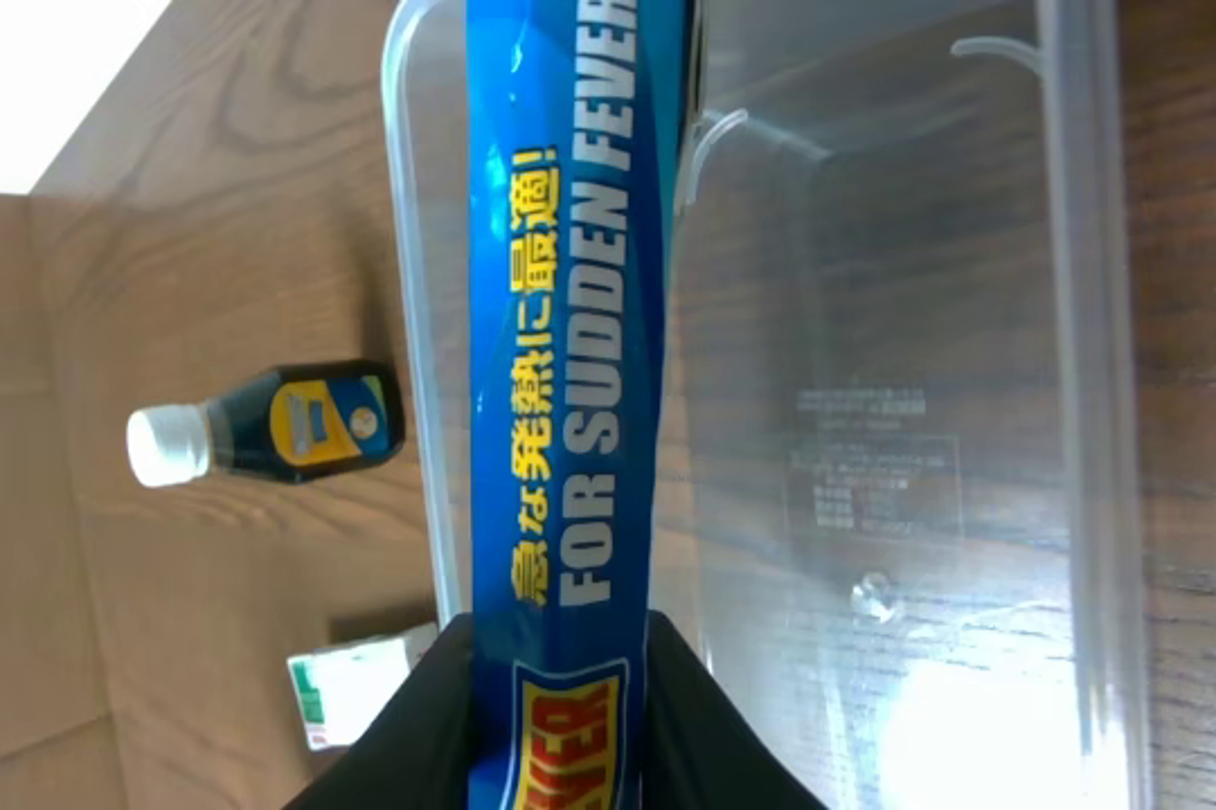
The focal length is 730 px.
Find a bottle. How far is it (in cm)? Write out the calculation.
Pixel: (307, 424)
Edges: (257, 380), (273, 479)
Size in the image = √((273 − 257)² + (479 − 380)²) = 100 px
Actual size ≈ 4.3 cm
Depth = focal length × actual size / size in the image = 730 × 4.3 / 100 = 31.4 cm
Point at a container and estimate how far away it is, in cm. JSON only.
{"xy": [897, 574], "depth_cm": 19.7}
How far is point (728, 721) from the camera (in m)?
0.066
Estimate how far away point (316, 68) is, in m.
0.363
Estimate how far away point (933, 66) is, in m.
0.176
